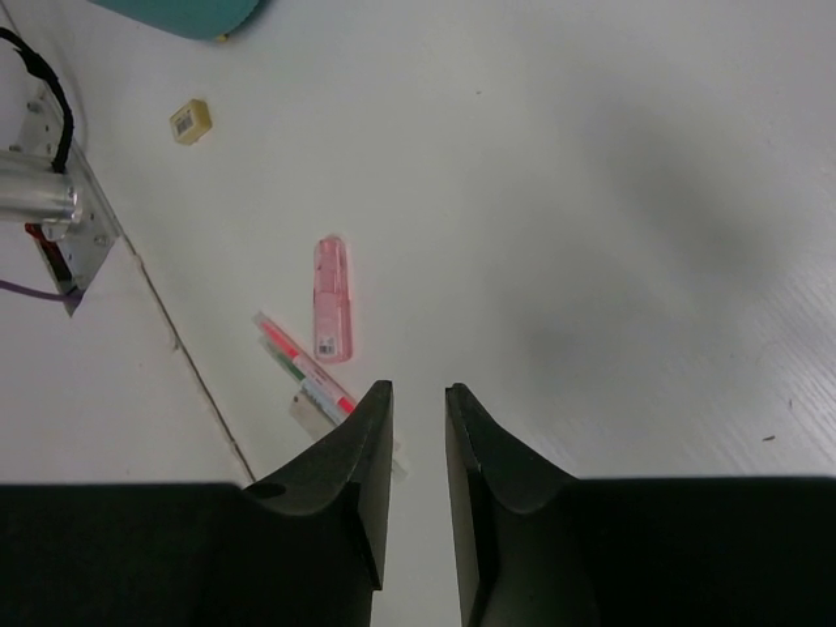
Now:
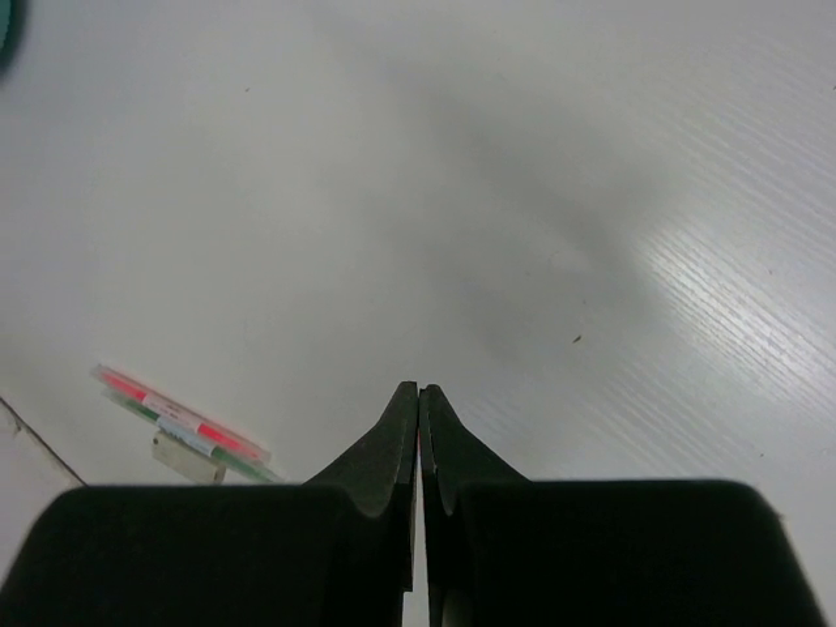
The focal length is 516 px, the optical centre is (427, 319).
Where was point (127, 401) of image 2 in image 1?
[278, 354]
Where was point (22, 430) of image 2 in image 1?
[179, 349]
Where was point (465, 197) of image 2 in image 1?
[684, 258]
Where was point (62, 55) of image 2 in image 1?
[305, 23]
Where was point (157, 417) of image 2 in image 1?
[303, 377]
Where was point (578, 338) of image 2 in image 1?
[769, 438]
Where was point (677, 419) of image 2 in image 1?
out of view
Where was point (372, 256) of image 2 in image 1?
[563, 290]
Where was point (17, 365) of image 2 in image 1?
[190, 292]
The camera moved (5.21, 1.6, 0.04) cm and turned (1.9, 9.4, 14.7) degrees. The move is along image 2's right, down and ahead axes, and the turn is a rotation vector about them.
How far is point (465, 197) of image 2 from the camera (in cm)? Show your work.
Same point in image 1: (684, 258)
Lens distortion: small
Corrected for the turn = (684, 258) rotated by (-1.9, -9.4, -14.7) degrees = (566, 230)
Shift in x = 566 − 465 = 101 px
Pixels from centre = 566 − 427 = 139 px
Depth = (focal length × move right − pixels from centre × move ahead) / shift = (516 × 5.21 − 139 × 0.04) / 101 = (2688.36 − 5.56) / 101 = 2682.8 / 101 = 26.6 cm
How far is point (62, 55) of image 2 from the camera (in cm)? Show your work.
Same point in image 1: (305, 23)
Lens distortion: small
Corrected for the turn = (305, 23) rotated by (-1.9, -9.4, -14.7) degrees = (141, 80)
Shift in x = 141 − 62 = 79 px
Pixels from centre = 141 − 427 = -286 px
Depth = (focal length × move right − pixels from centre × move ahead) / shift = (516 × 5.21 − (-286) × 0.04) / 79 = (2688.36 − (-11.44)) / 79 = 2699.8 / 79 = 34.2 cm
